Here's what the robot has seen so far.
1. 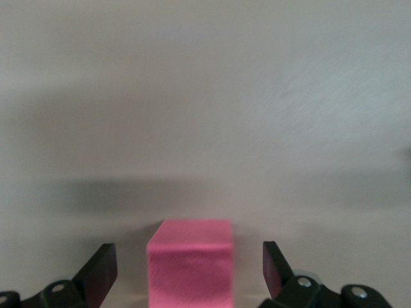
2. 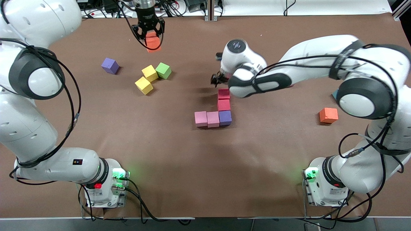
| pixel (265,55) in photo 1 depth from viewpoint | 22 cm |
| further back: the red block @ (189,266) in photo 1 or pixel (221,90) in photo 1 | pixel (221,90) in photo 1 |
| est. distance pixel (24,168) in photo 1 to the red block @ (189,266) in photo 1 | 19 cm |
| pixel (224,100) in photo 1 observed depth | 22 cm |
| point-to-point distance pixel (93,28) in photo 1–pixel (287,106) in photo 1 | 19 cm |
